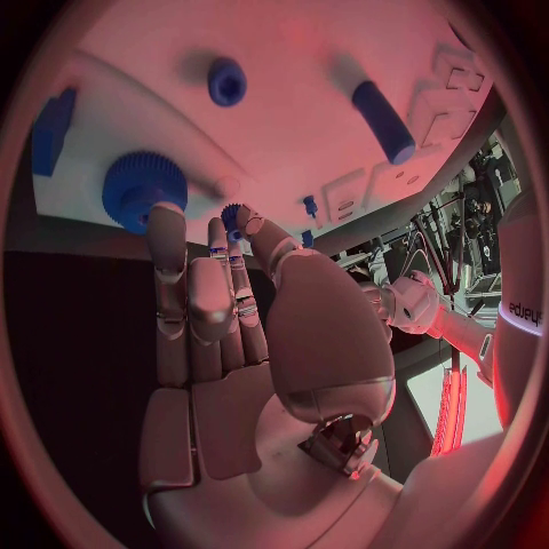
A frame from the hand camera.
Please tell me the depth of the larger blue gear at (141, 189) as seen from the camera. 6.6 centimetres
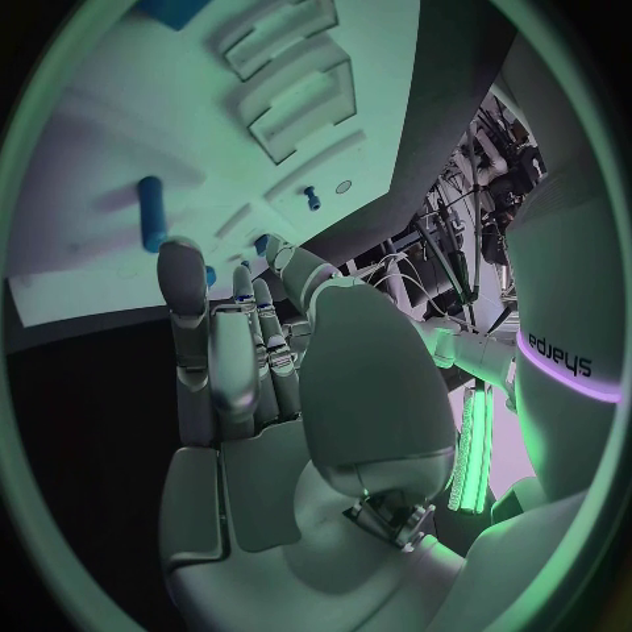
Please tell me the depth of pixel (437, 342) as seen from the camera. 43.8 centimetres
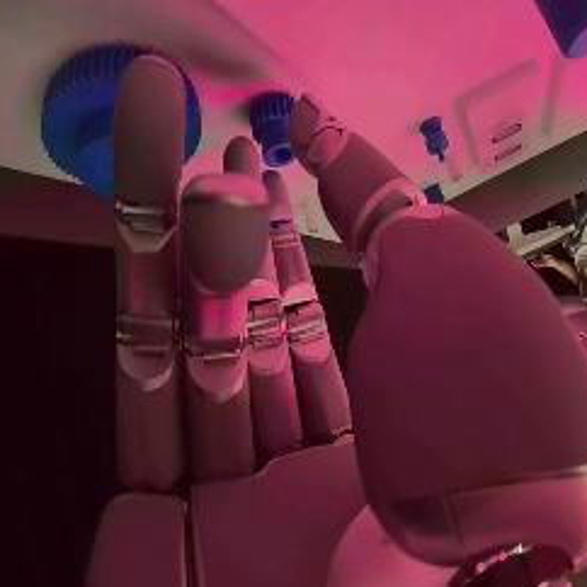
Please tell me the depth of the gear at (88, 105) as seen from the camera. 9.2 centimetres
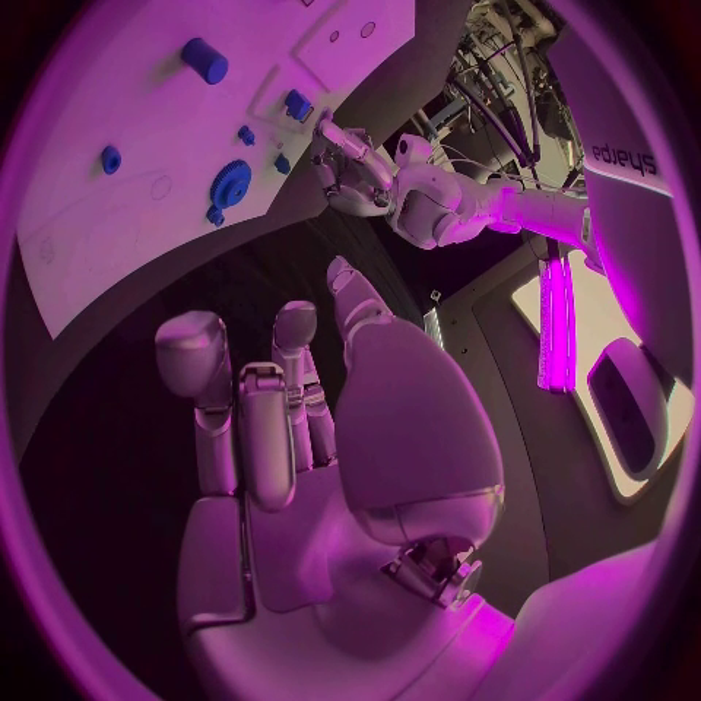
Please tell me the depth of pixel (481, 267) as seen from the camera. 230.8 centimetres
